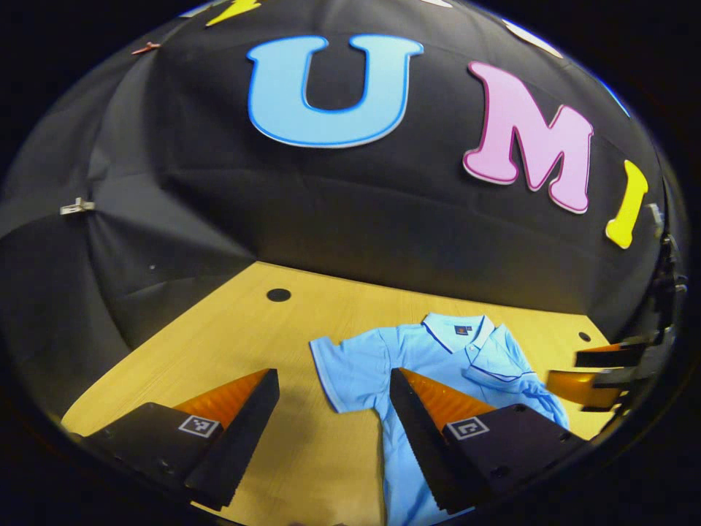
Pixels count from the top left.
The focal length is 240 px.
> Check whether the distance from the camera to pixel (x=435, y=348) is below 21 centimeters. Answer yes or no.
No
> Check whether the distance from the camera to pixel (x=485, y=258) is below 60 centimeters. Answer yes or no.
Yes
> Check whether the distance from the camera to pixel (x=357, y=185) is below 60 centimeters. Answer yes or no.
Yes
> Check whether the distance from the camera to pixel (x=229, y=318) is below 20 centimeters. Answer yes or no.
No
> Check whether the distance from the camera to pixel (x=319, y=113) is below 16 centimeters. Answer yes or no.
No
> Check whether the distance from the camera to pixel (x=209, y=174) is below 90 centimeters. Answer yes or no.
Yes
